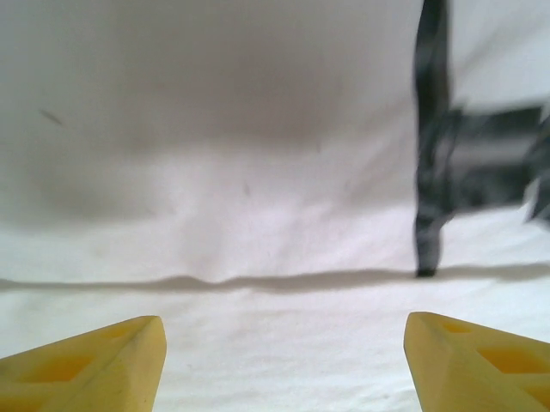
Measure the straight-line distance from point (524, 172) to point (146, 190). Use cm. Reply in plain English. Estimated: 13.5 centimeters.
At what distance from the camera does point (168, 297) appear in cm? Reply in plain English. Depth: 13.7 centimeters.
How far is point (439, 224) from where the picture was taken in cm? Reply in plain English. Point (439, 224) sits about 12.8 centimeters away.
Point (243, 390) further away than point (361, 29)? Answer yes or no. Yes
